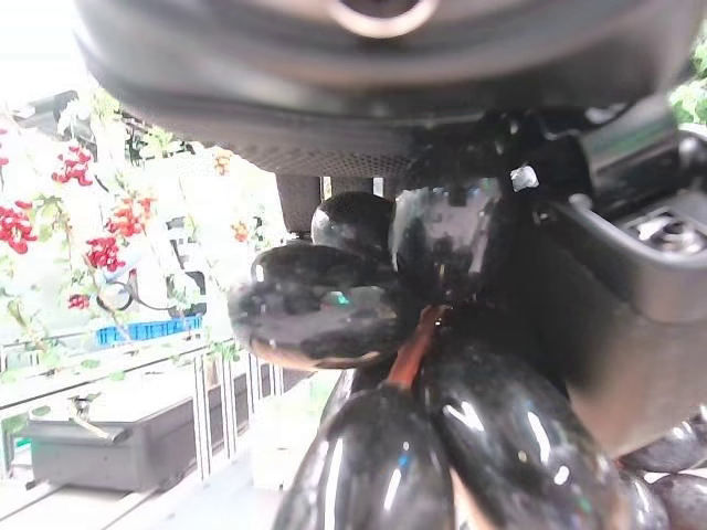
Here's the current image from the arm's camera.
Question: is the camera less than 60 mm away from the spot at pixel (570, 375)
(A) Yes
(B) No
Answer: B

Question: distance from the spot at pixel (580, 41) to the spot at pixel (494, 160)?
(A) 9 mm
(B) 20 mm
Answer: B

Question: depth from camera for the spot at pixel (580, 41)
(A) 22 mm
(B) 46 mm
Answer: B

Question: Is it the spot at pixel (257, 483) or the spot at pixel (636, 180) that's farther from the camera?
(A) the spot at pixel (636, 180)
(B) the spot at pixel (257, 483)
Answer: B

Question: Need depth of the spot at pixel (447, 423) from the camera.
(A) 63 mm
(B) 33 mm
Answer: A

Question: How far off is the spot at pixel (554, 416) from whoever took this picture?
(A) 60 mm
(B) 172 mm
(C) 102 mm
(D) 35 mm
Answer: A

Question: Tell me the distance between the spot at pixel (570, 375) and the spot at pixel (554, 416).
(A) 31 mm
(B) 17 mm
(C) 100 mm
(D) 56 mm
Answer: B

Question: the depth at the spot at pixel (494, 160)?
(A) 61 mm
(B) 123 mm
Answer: A

